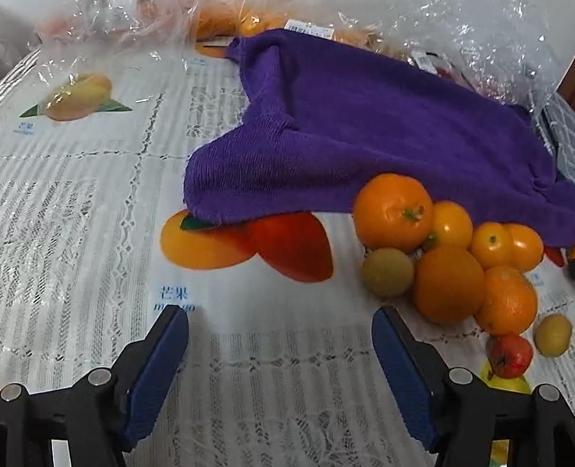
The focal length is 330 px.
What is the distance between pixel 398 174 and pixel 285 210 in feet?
0.213

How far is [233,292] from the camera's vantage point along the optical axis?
0.135 metres

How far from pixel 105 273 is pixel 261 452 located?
0.095 meters

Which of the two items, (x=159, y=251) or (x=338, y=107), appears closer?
(x=159, y=251)

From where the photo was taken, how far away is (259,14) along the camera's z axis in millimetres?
326

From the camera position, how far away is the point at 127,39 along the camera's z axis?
232 mm

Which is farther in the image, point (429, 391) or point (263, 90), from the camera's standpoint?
point (263, 90)

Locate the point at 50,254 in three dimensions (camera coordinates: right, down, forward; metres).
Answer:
(-0.108, 0.010, 0.122)

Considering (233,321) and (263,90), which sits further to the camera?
(263,90)

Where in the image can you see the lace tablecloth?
(35, 228)

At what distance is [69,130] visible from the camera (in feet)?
0.572

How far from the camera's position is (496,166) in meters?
0.273

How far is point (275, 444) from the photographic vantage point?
100 mm

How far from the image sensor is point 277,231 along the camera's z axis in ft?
0.534

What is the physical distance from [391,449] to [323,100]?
0.252 metres

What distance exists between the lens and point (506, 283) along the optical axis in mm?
141

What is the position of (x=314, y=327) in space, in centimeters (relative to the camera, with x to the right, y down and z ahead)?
(1.2, 4.0, 13.5)

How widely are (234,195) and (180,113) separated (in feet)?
0.321
